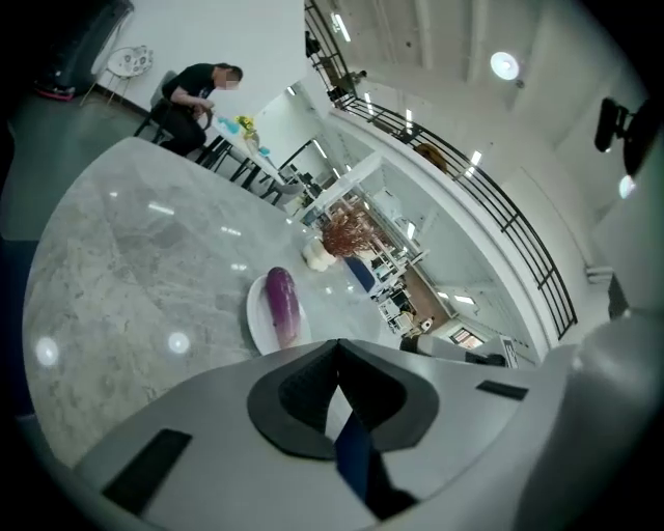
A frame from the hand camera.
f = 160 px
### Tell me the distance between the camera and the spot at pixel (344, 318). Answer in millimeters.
502 millimetres

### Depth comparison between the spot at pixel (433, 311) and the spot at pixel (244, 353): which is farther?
the spot at pixel (433, 311)

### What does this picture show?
It shows a wide-angle view past a gripper towards a table with an eggplant on a plate, in a bright room with an upper balcony.

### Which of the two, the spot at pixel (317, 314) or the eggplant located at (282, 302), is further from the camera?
the spot at pixel (317, 314)

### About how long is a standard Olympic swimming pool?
An Olympic swimming pool is 50 metres long.

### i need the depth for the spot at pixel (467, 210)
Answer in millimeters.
2135 millimetres

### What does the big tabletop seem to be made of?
It seems to be made of polished grey stone or something that imitates it, such as marble.

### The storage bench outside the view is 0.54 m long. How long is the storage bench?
0.54 m

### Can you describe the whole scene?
A gripper reaches over a shiny grey table in a large white room, with a purple eggplant on a white plate in front of it. A white vase holding reddish-brown dried stems stands nearby, and a person in dark clothes sits at another table further back. A balcony with a dark railing runs along the upper level.

